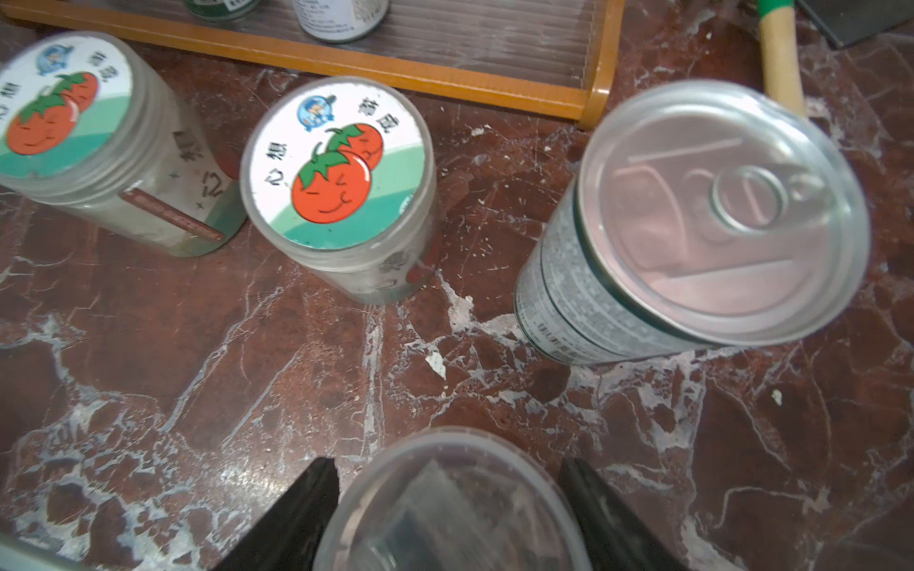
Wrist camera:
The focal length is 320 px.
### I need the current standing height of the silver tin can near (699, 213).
About 0.120 m

